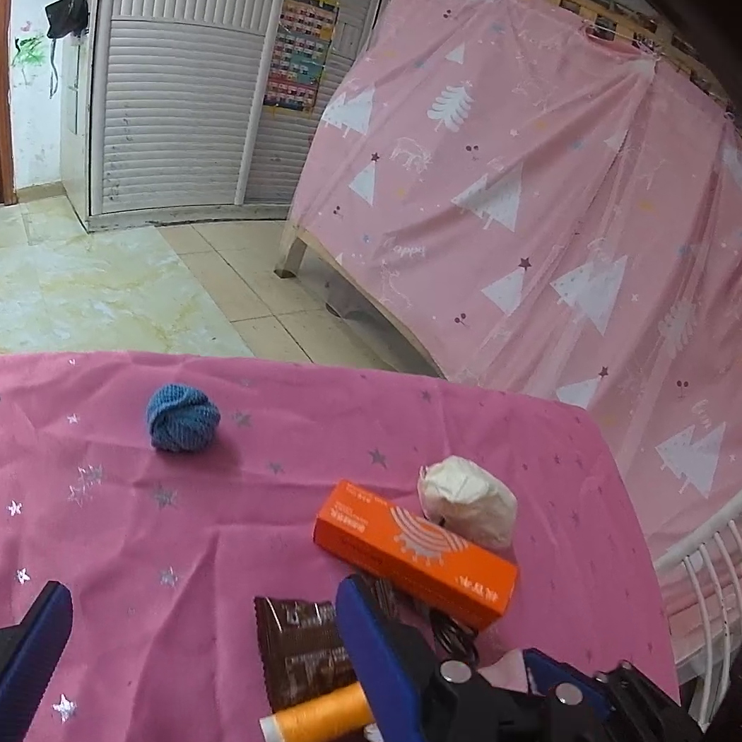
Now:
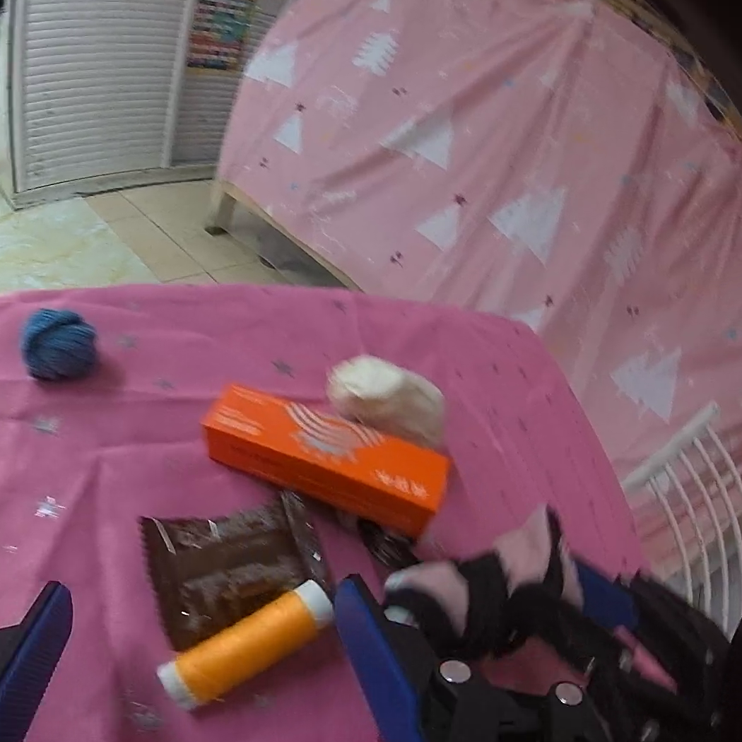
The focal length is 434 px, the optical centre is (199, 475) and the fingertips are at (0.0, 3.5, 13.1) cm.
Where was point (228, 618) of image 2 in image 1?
[322, 689]
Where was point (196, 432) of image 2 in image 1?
[302, 517]
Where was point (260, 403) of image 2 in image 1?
[368, 503]
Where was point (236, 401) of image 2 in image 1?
[347, 498]
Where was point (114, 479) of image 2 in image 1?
[229, 556]
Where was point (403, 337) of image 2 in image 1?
[480, 429]
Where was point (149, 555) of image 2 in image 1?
[260, 631]
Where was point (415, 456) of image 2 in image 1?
[492, 563]
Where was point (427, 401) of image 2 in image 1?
[504, 506]
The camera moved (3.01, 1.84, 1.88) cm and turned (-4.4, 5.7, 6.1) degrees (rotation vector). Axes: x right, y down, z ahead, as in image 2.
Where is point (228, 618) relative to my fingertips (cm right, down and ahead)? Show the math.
Same point in image 1: (322, 689)
Lens distortion: too large to triangulate
Depth ≈ 13.6 cm
Right of the camera ≈ 0.9 cm
Down from the camera ≈ 4.7 cm
From the fingertips = (right, down, depth) - fingertips = (0.9, 4.7, 13.6) - (0.0, 3.5, 13.1) = (0.9, 1.2, 0.5) cm
Between the fingers? maybe
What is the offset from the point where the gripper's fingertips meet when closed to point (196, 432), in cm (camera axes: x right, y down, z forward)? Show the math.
Same point in image 1: (302, 517)
Lens distortion: small
Corrected for the turn = (302, 517) rotated by (4.4, -5.7, -6.1) degrees = (259, 474)
Parallax in x = 259 - 196 = 63 px
Pixels from centre = 259 - 199 = 60 px
Depth = (focal length * move right - pixels from centre * move ahead) / parallax = (434 * 3.01 - 60 * 1.88) / 63 = (1306.34 - 112.8) / 63 = 1193.54 / 63 = 18.9 cm
Right of the camera = (x - centre x) * depth / focal length = (196 - 199) * 18.9 / 434 = -0.1 cm
Down from the camera = (y - centre y) * depth / focal length = (432 - 475) * 18.9 / 434 = -1.9 cm
From the fingertips = (right, down, depth) - fingertips = (-0.1, -1.9, 18.9) - (0.0, 3.5, 13.1) = (-0.1, -5.4, 5.8) cm
Between the fingers? no
